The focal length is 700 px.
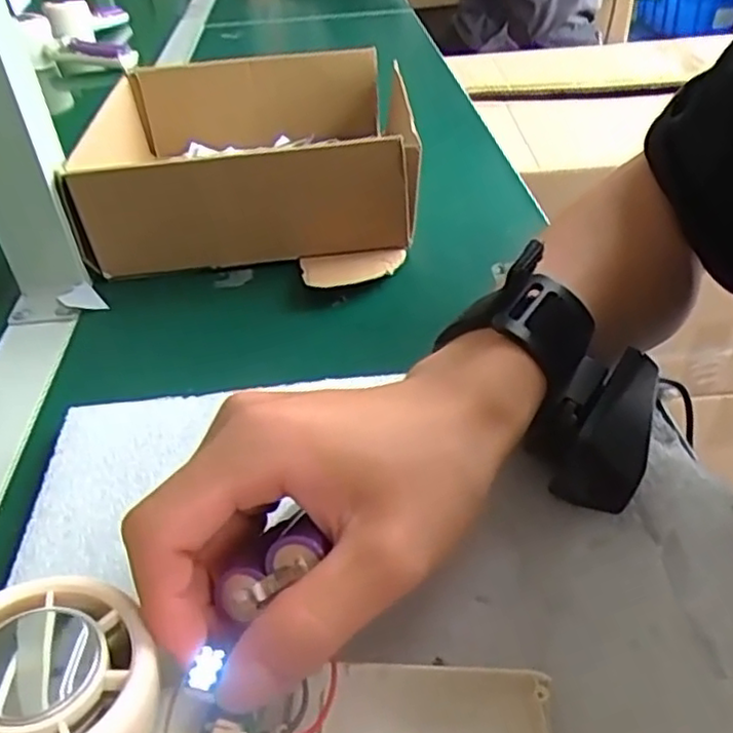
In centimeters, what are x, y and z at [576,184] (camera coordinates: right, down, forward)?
(20.6, -17.9, 68.2)

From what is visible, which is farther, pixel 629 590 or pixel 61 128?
pixel 61 128

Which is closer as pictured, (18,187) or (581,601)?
(581,601)

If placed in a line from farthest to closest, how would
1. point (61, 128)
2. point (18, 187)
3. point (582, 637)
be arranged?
point (61, 128)
point (18, 187)
point (582, 637)

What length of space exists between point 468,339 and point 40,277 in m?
0.29

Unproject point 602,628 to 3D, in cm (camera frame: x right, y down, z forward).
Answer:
(7.8, 8.7, 23.0)

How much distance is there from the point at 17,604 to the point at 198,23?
1.14 metres

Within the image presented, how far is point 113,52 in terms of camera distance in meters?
0.85

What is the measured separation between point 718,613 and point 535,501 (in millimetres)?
71

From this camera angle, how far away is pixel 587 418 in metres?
0.26

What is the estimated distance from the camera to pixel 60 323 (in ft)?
1.34

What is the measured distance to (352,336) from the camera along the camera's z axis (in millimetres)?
405

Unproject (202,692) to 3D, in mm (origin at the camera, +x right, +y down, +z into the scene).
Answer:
(-42, 83, 178)

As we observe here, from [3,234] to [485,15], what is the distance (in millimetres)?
1110

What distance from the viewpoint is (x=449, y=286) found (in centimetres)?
41.9

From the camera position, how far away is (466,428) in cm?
21.7

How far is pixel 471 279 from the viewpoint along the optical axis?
0.42 meters

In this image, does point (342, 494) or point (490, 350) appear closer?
point (342, 494)

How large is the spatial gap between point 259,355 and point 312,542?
0.22 meters

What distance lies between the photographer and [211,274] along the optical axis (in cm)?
43.8

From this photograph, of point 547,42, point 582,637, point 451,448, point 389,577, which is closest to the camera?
point 389,577

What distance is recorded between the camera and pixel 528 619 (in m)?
0.23

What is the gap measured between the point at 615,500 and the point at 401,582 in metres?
0.11
